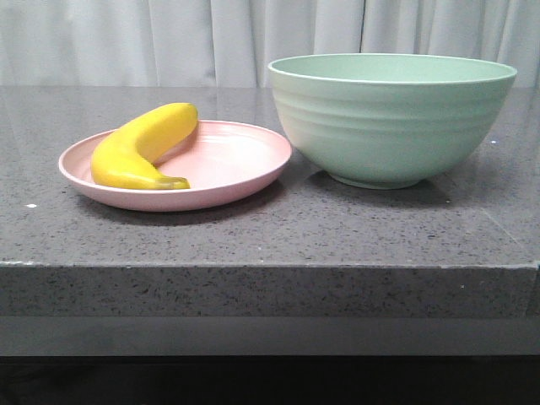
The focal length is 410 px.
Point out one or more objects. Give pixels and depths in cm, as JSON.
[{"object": "white curtain", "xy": [43, 42], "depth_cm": 80.5}]
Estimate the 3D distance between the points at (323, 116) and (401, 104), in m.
0.05
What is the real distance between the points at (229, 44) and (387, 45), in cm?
30.8
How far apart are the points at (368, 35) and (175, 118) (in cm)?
53.9
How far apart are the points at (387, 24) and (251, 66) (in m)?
0.27
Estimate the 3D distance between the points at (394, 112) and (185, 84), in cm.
64.0
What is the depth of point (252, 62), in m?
0.83
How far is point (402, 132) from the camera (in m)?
0.28
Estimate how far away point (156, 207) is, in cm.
28.7
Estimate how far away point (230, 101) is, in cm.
84.4
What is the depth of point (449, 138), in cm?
29.1
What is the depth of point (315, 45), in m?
0.81
